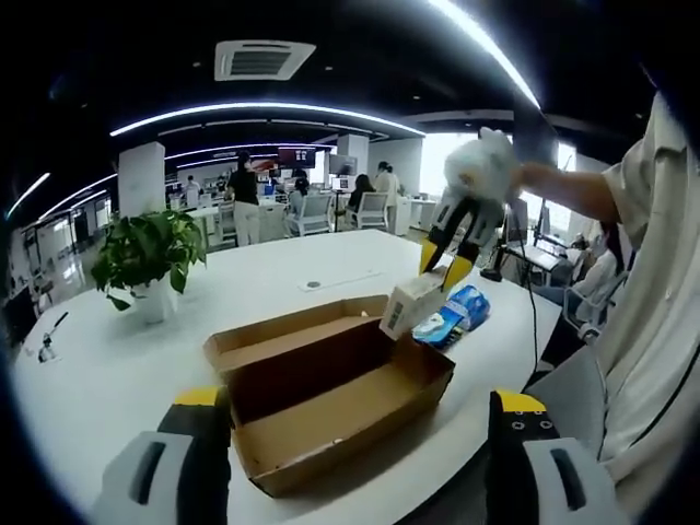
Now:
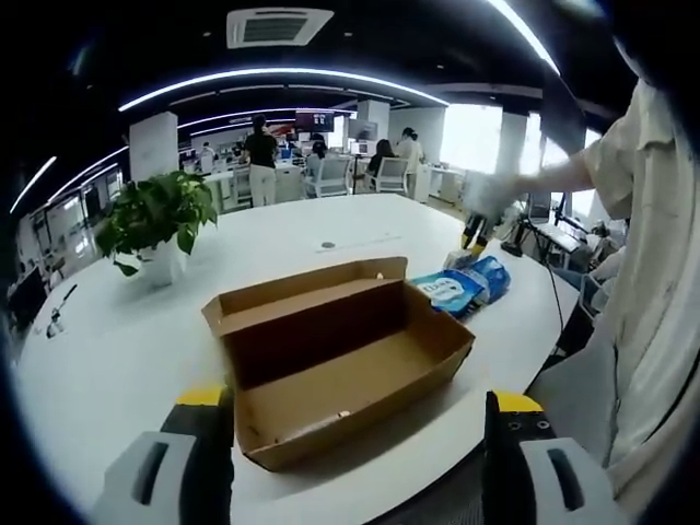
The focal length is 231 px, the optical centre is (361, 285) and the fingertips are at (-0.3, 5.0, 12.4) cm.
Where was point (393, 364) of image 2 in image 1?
[381, 394]
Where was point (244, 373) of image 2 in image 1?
[242, 409]
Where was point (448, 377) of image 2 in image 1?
[434, 402]
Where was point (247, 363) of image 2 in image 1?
[244, 399]
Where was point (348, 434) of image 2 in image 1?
[343, 459]
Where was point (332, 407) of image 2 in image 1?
[326, 436]
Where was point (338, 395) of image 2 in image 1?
[331, 424]
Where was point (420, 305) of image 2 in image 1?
[403, 339]
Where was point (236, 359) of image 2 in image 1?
[234, 395]
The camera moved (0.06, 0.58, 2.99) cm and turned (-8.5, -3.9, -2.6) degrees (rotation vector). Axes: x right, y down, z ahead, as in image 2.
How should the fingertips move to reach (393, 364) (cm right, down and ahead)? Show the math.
In image 1: (381, 394)
Lens distortion: small
Corrected for the turn = (381, 394) rotated by (8.5, 3.9, 2.6) degrees = (391, 356)
Disparity in y = 356 - 364 = -8 px, too small to triangulate
Estimated depth: about 33.4 cm
Right of the camera: about 4.9 cm
Down from the camera: about 12.0 cm
From the fingertips = (right, down, depth) - fingertips = (4.9, 12.0, 33.4) - (-0.3, 5.0, 12.4) = (5.2, 7.0, 21.0) cm
Between the fingers? no
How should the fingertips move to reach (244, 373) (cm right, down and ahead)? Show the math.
In image 1: (242, 409)
Lens distortion: too large to triangulate
Estimated depth: about 27.6 cm
Right of the camera: about -16.3 cm
Down from the camera: about 12.2 cm
From the fingertips = (right, down, depth) - fingertips = (-16.3, 12.2, 27.6) - (-0.3, 5.0, 12.4) = (-16.0, 7.2, 15.2) cm
Between the fingers? no
